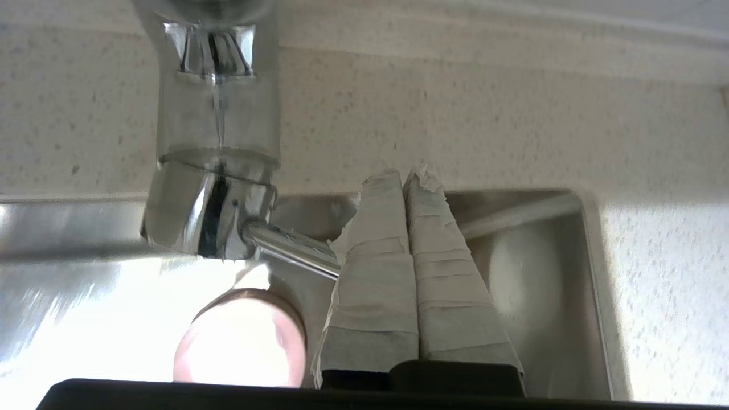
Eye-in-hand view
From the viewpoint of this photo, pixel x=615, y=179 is 0.266 m away.
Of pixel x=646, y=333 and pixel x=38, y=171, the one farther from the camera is pixel x=646, y=333.
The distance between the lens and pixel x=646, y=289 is 0.262 m.
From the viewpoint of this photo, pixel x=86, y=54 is 0.171 m away.
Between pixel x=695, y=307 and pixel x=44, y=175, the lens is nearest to pixel x=44, y=175.
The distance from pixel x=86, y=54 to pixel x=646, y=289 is 0.372 m.
